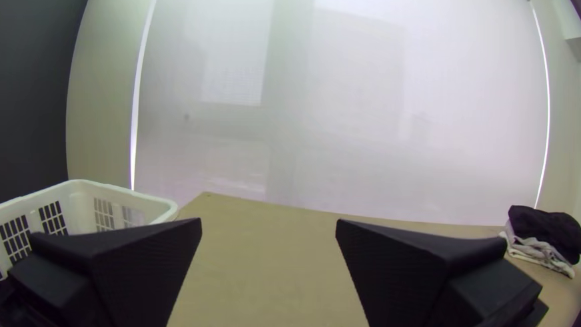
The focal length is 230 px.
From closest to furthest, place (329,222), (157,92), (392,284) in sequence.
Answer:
(392,284) → (329,222) → (157,92)

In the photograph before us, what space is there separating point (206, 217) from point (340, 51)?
0.562 m

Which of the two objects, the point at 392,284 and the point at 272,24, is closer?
the point at 392,284

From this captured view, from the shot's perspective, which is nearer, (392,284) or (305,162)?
(392,284)

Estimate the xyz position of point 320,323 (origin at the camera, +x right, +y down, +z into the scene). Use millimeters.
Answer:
(34, 159, 188)

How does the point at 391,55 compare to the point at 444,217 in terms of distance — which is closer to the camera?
the point at 391,55

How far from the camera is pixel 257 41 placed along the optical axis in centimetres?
60.6

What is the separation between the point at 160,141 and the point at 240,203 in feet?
1.470

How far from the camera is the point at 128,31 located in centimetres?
60.2

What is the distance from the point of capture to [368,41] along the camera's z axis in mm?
592

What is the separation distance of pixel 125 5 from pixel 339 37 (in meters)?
0.835

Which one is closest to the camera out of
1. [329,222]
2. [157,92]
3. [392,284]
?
[392,284]

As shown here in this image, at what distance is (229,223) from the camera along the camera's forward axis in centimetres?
36.0

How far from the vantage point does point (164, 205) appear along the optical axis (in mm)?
412

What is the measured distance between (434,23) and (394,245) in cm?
83.8

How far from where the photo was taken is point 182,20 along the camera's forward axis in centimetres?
59.4

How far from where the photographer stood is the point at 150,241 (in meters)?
0.059

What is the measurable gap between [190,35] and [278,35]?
0.286 meters

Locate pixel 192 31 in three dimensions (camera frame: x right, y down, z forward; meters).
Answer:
(-0.303, -0.430, 0.603)

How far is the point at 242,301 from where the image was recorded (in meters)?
0.204

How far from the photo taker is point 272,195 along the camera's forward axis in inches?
27.66

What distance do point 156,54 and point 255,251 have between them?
719mm

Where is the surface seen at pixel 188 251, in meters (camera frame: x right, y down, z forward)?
(-0.043, 0.038, 0.085)
